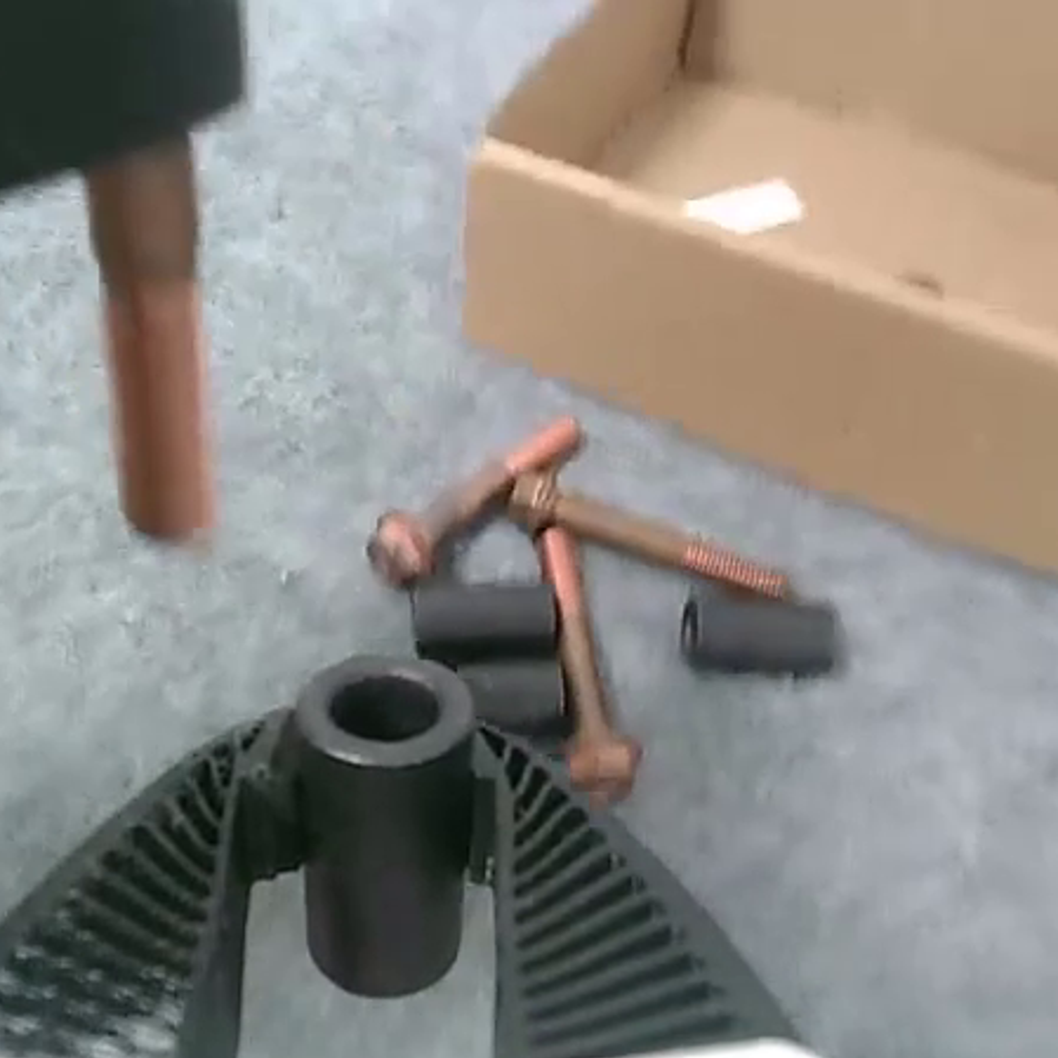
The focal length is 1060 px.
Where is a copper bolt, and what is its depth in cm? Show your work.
Location: (538, 505)
Opposite edges: (513, 496), (772, 568)
Size in pixels = √((772 − 513)² + (568 − 496)²) = 269 px
True size ≈ 7.3 cm
Depth = focal length × true size ÷ size in pixels = 1060 × 7.3 ÷ 269 = 28.8 cm
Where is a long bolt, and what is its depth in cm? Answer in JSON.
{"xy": [604, 755], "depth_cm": 23.7}
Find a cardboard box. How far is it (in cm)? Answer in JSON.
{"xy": [851, 241], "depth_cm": 36.2}
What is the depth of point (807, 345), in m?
0.265
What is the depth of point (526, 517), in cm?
28.2
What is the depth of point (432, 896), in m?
0.117
